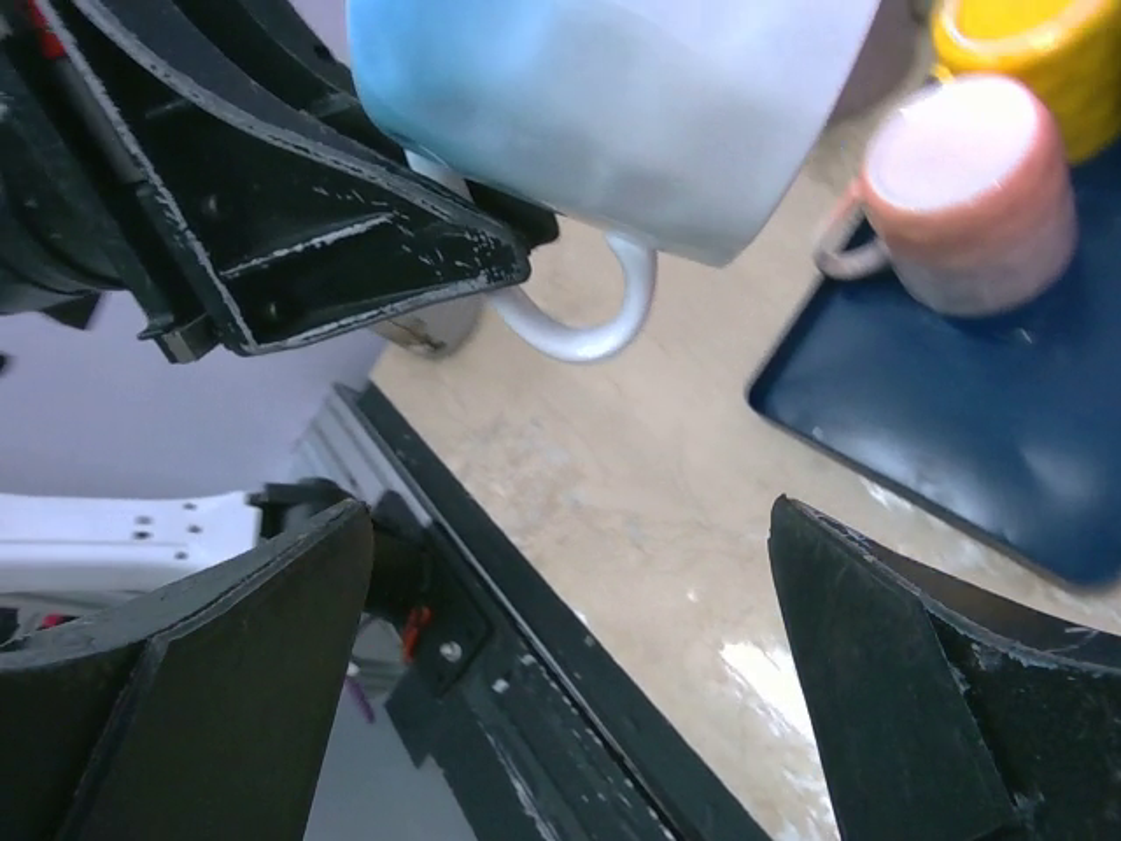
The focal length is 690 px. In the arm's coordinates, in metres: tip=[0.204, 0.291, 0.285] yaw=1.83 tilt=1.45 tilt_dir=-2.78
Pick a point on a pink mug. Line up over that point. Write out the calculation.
Pink mug: pixel (964, 193)
Where the gripper would land: (913, 688)
Offset right in the picture ≈ 0.093 m
Offset up in the picture ≈ 0.183 m
Picture right, in the arm's axes = (cos(yaw), sin(yaw)) = (cos(1.83), sin(1.83)) = (-0.256, 0.967)
Picture up, in the arm's axes = (-sin(yaw), cos(yaw)) = (-0.967, -0.256)
Move = offset right * picture right + offset up * picture up = 0.093 * (-0.256, 0.967) + 0.183 * (-0.967, -0.256) = (-0.201, 0.043) m
New position = tip + move = (0.204, 0.291) + (-0.201, 0.043) = (0.003, 0.334) m
Length of the move = sqrt((-0.201)^2 + 0.043^2) = 0.206 m
Lined up already (within 0.02 m)? 0.206 >= 0.02, so no
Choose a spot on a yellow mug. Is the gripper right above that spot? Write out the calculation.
Yellow mug: pixel (1057, 44)
Where the gripper would land: (913, 688)
Offset right in the picture ≈ 0.147 m
Offset up in the picture ≈ 0.247 m
Picture right, in the arm's axes = (cos(yaw), sin(yaw)) = (cos(1.83), sin(1.83)) = (-0.256, 0.967)
Picture up, in the arm's axes = (-sin(yaw), cos(yaw)) = (-0.967, -0.256)
Move = offset right * picture right + offset up * picture up = 0.147 * (-0.256, 0.967) + 0.247 * (-0.967, -0.256) = (-0.276, 0.079) m
New position = tip + move = (0.204, 0.291) + (-0.276, 0.079) = (-0.072, 0.370) m
Length of the move = sqrt((-0.276)^2 + 0.079^2) = 0.287 m
Lined up (within 0.02 m)? 0.287 >= 0.02, so no
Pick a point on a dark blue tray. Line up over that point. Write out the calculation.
Dark blue tray: pixel (987, 419)
Where the gripper would land: (913, 688)
Offset right in the picture ≈ 0.066 m
Offset up in the picture ≈ 0.121 m
Picture right, in the arm's axes = (cos(yaw), sin(yaw)) = (cos(1.83), sin(1.83)) = (-0.256, 0.967)
Picture up, in the arm's axes = (-sin(yaw), cos(yaw)) = (-0.967, -0.256)
Move = offset right * picture right + offset up * picture up = 0.066 * (-0.256, 0.967) + 0.121 * (-0.967, -0.256) = (-0.134, 0.033) m
New position = tip + move = (0.204, 0.291) + (-0.134, 0.033) = (0.070, 0.324) m
Length of the move = sqrt((-0.134)^2 + 0.033^2) = 0.138 m
Lined up already (within 0.02 m)? 0.138 >= 0.02, so no
